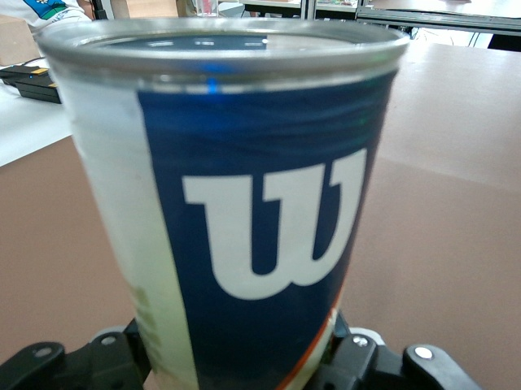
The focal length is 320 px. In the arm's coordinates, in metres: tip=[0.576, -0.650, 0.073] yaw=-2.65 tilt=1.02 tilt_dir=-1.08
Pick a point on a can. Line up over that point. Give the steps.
Can: at (226, 133)
Going straight down, the gripper lands at: (247, 379)
Gap right in the picture: about 0.004 m
Gap up in the picture: about -0.039 m, ignoring height (the point only appears above the landing spot because of the viewpoint)
Picture right, in the arm's axes = (cos(yaw), sin(yaw)) = (cos(-2.65), sin(-2.65)) = (-0.882, -0.472)
Picture up, in the arm's axes = (-sin(yaw), cos(yaw)) = (0.472, -0.882)
Move = gap right * picture right + gap up * picture up = 0.004 * (-0.882, -0.472) + (-0.039) * (0.472, -0.882) = (-0.022, 0.033) m
Target = tip + move = (0.576, -0.650) + (-0.022, 0.033) = (0.554, -0.617) m
Length of the move = sqrt((-0.022)^2 + 0.033^2) = 0.040 m
Already lined up (within 0.02 m)? 0.040 >= 0.02, so no
